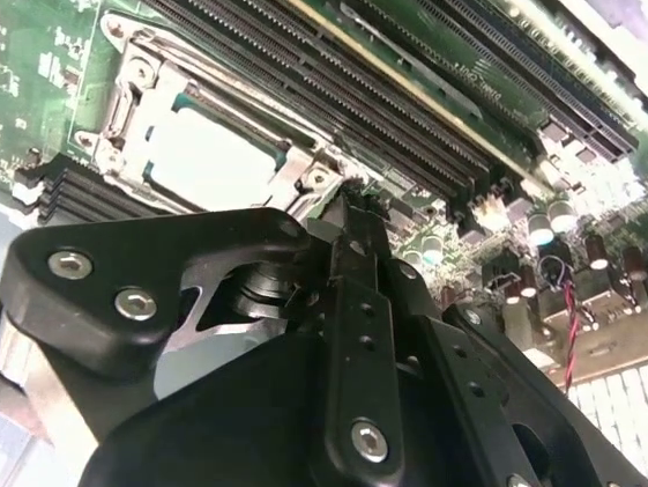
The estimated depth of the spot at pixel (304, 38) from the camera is 13.3 cm.
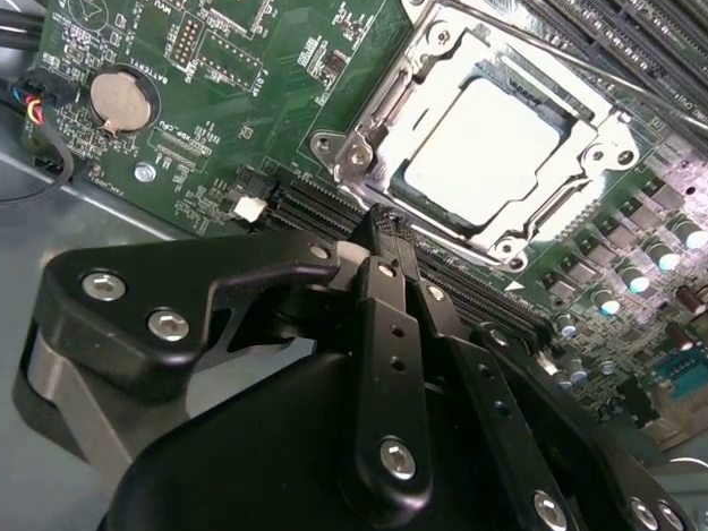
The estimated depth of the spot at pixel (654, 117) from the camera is 15.3 cm.
